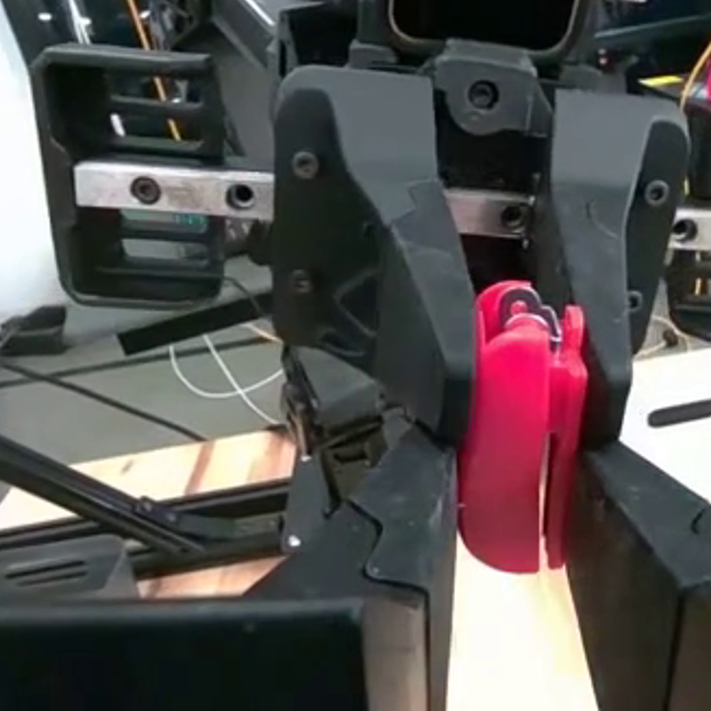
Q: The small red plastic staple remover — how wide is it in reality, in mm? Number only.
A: 14
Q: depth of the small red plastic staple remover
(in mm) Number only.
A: 91
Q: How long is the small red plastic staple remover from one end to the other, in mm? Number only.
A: 38
